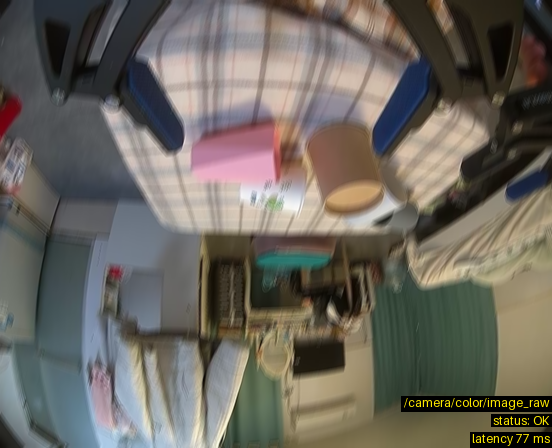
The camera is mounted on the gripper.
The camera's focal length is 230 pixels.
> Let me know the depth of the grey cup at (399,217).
35.3 cm
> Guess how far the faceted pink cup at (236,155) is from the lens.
22.1 cm
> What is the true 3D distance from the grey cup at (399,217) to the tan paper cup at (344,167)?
19.9 cm
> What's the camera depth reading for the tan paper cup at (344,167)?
22.4 cm
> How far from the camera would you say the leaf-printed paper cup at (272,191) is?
27.9 cm
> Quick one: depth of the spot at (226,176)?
24.0 cm
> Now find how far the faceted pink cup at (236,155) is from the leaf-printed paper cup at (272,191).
7.5 cm
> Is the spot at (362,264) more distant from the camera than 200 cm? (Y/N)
Y
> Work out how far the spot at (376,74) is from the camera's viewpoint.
17.7 cm
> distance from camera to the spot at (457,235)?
121.0 cm
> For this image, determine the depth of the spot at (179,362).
80.2 cm
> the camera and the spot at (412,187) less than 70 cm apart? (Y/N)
Y
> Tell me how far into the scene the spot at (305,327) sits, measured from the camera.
255.6 cm
